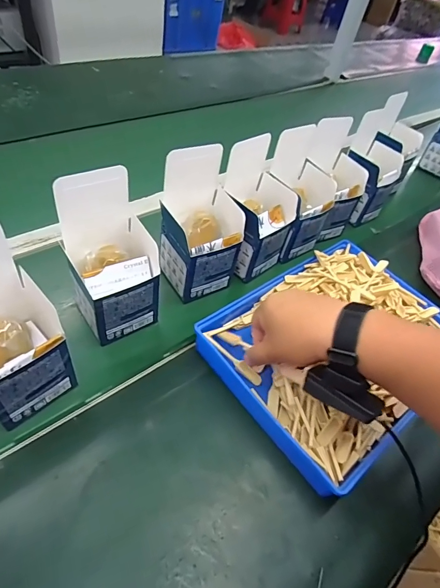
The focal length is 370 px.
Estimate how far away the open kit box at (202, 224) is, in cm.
48.8
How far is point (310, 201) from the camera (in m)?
0.53
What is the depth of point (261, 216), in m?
0.49
